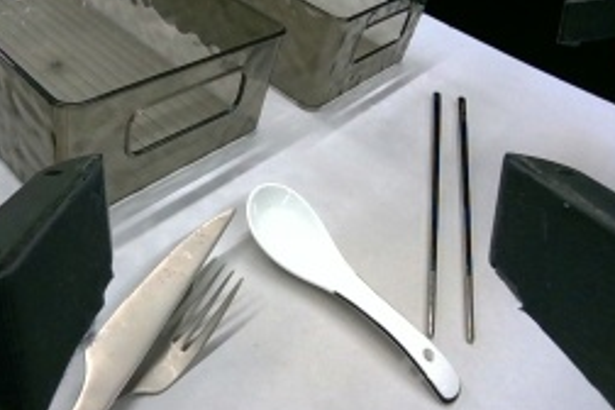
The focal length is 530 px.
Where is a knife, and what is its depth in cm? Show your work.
Position in the image: (123, 342)
Edge pixels: (120, 308), (157, 332)
Span in the image = sqrt((157 - 120)^2 + (332 - 308)^2) = 44 px
Physical span ≈ 1.8 cm
Depth = focal length * physical span / span in the image = 530 * 1.8 / 44 = 21.7 cm
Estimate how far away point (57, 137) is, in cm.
23.4
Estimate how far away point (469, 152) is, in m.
0.398
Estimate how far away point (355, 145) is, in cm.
37.3
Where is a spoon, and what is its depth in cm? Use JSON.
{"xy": [289, 228], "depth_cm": 28.2}
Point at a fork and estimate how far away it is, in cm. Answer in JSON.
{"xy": [191, 325], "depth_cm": 23.9}
